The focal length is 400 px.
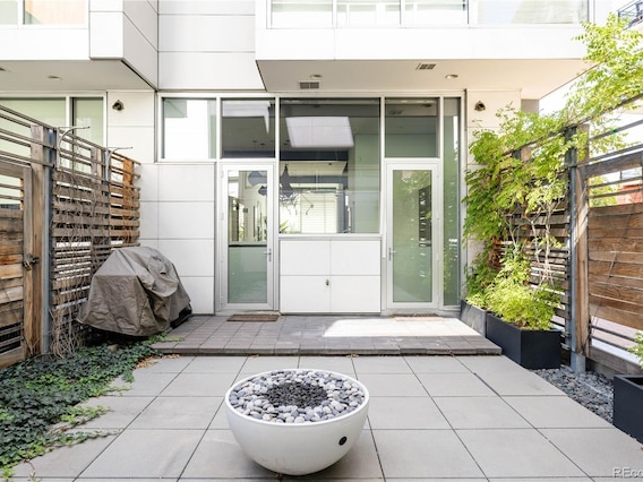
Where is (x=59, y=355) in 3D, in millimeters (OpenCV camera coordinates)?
(-2485, 1090, 3815)

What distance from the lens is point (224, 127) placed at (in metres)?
6.04

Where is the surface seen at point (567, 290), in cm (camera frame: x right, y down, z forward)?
(240, 48, 388)

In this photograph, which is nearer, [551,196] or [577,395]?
[577,395]

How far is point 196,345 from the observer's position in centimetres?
430

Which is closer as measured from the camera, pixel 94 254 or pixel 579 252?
pixel 579 252

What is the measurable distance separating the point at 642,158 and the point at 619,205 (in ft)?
1.41

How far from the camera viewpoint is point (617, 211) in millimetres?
3302

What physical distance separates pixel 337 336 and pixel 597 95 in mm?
3430

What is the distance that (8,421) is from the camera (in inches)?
100.0

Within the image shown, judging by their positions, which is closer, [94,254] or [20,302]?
[20,302]

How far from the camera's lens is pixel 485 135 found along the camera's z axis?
17.8 ft

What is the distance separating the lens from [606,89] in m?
3.16

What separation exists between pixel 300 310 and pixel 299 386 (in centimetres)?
361

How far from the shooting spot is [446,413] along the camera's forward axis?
2.88 metres

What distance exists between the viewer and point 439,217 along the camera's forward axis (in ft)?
19.5

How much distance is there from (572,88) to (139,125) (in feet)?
18.0

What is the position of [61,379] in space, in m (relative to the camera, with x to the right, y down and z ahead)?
(-2.15, 1.15, 3.33)

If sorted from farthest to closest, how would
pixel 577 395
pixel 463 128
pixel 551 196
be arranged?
pixel 463 128 → pixel 551 196 → pixel 577 395

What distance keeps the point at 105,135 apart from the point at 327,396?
547 centimetres

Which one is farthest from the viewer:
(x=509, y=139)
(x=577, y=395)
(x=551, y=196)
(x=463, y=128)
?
(x=463, y=128)

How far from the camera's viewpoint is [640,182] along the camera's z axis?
10.0ft

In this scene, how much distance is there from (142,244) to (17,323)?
7.91ft
